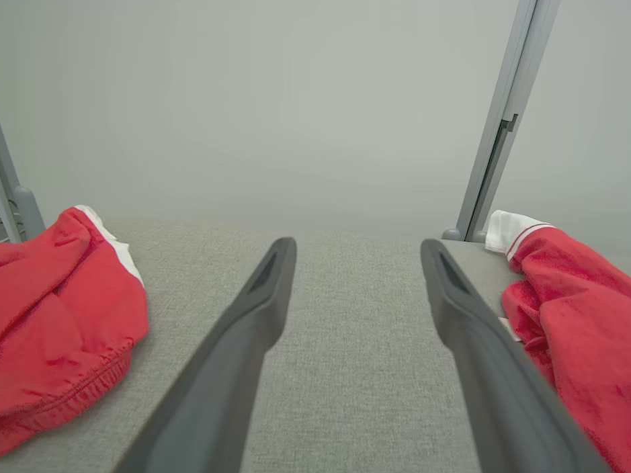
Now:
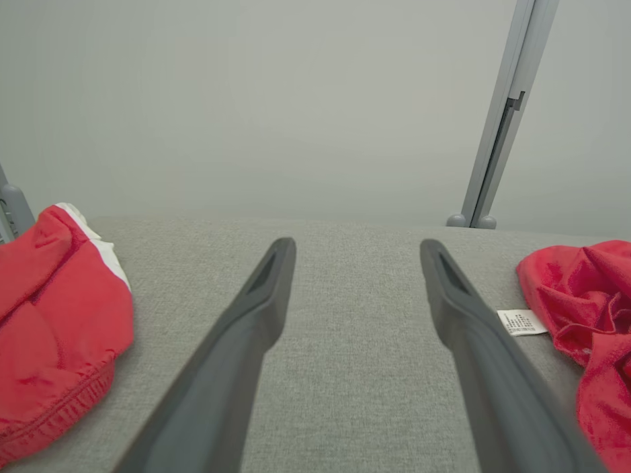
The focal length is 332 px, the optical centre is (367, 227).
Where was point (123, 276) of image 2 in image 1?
[137, 274]
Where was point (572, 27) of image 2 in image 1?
[562, 55]
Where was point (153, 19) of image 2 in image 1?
[170, 36]
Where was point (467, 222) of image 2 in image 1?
[461, 236]
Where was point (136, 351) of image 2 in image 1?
[149, 342]
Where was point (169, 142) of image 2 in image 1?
[178, 151]
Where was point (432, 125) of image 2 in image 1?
[429, 143]
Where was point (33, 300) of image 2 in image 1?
[57, 292]
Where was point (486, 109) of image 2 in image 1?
[480, 129]
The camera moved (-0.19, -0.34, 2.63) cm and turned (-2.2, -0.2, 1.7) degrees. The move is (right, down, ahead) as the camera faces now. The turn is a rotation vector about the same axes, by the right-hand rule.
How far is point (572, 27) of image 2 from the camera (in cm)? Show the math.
Match in image 1: (562, 55)
Lens distortion: too large to triangulate
Estimated depth ≈ 54.5 cm
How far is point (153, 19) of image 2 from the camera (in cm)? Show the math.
Match in image 1: (170, 36)
Lens distortion: too large to triangulate
Estimated depth ≈ 52.3 cm
